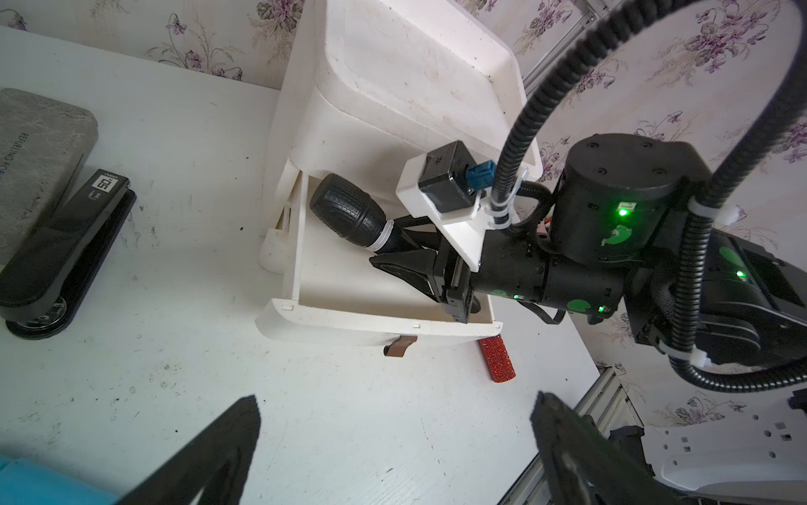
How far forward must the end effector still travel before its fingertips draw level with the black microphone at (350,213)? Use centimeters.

Looks like 16.6 centimeters.

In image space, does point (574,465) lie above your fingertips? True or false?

False.

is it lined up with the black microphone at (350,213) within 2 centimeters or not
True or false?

False

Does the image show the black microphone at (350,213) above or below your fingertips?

The black microphone at (350,213) appears above the fingertips in the image.

